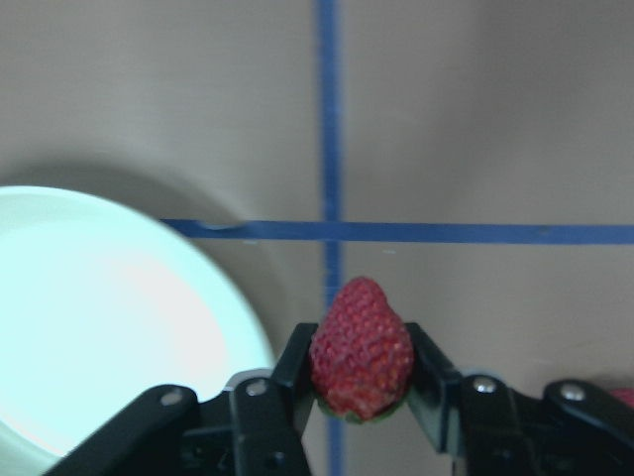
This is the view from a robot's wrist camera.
Depth estimate for the surface at (x=176, y=346), please. Tell me briefly. That's 9.5 in.
The surface at (x=344, y=134) or the surface at (x=163, y=397), which one's closer? Tell me briefly. Should be the surface at (x=163, y=397).
Where along the depth axis is the surface at (x=277, y=431), counting from the camera? Tell me briefly. Its depth is about 3.4 in.
Say which is more distant from the camera: the surface at (x=360, y=362) or the surface at (x=285, y=312). Tell me briefly. The farther one is the surface at (x=285, y=312).
So how far away from us is the surface at (x=566, y=388) in this picture? Tell me briefly. 4.2 in, roughly.
